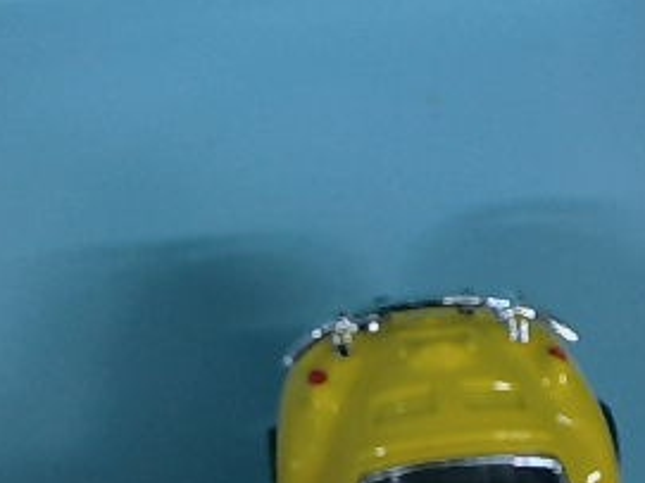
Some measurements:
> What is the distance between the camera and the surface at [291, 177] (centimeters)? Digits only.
21.2
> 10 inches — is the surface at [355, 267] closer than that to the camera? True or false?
True.
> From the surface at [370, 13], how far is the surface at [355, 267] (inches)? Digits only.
1.9
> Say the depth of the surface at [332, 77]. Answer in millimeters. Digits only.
210
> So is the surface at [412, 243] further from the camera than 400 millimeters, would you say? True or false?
False.
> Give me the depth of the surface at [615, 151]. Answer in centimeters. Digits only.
20.9
